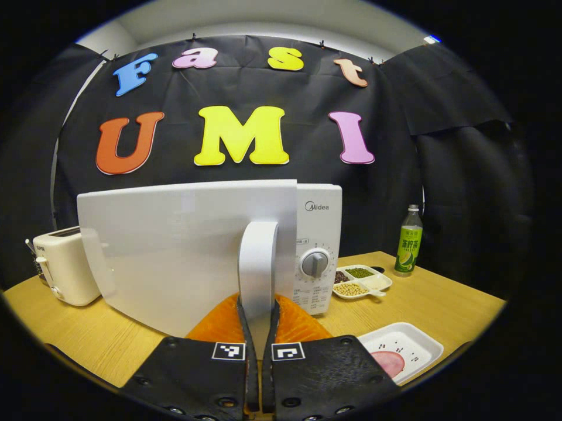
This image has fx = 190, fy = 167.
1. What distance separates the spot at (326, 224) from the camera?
Around 23.0 cm.
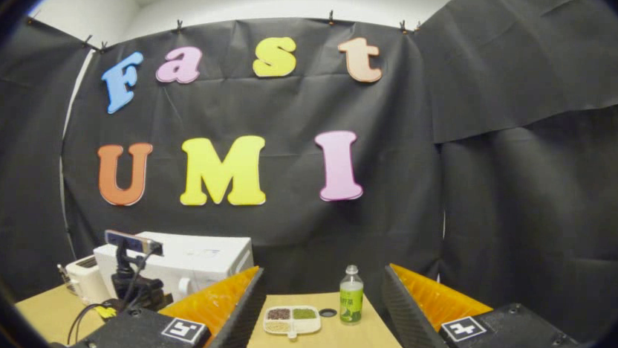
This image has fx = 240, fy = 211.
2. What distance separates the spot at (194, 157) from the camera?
Around 88.4 cm.
